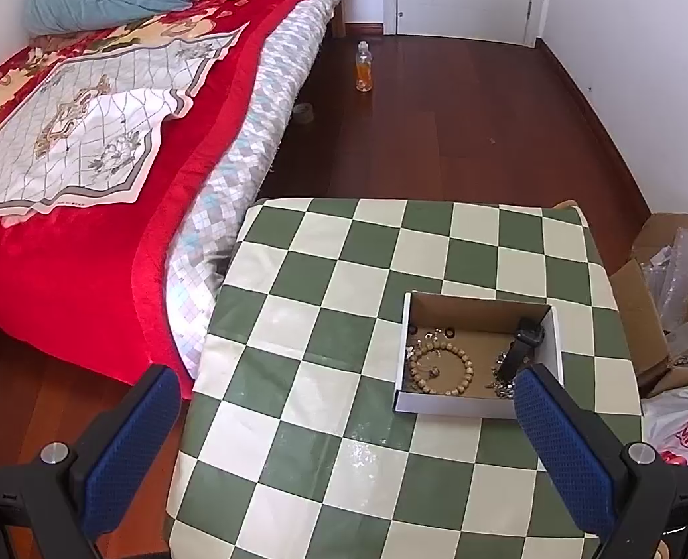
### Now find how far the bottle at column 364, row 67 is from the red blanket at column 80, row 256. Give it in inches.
56.4

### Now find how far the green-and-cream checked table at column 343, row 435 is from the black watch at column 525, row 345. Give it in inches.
8.8

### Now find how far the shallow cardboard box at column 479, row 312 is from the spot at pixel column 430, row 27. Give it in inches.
84.4

